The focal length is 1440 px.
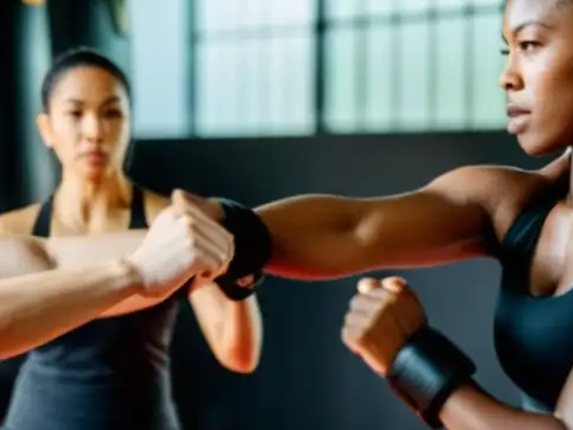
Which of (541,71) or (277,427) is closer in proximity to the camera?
(541,71)

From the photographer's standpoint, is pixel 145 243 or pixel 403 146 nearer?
pixel 145 243

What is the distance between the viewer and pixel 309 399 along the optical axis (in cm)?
612

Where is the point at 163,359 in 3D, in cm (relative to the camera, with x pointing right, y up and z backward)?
(-24, -29, -286)

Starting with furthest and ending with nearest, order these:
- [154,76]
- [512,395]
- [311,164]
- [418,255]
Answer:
[154,76] → [311,164] → [512,395] → [418,255]

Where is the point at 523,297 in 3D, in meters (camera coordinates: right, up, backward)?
(0.29, -0.10, -1.80)

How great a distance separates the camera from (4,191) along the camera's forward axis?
6.05 meters

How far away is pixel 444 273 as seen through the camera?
5.45 m

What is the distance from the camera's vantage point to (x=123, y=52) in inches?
259

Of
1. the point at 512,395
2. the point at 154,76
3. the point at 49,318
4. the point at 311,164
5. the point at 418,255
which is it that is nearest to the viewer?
the point at 49,318

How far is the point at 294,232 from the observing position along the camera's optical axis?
1.96 metres

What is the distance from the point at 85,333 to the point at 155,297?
1056 millimetres

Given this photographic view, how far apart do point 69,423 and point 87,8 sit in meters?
4.08

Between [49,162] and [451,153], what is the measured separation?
184 cm

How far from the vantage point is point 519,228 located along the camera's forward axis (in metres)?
1.88

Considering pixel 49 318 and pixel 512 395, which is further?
pixel 512 395

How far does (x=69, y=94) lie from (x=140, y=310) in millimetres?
547

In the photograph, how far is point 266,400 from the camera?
21.0ft

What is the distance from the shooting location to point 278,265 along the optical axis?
1.96 meters

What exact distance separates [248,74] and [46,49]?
5.90 ft

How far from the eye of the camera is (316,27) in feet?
23.4

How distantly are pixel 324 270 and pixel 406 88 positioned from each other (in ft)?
15.7

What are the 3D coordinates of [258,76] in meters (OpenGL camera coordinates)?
(-0.15, 0.74, -7.65)
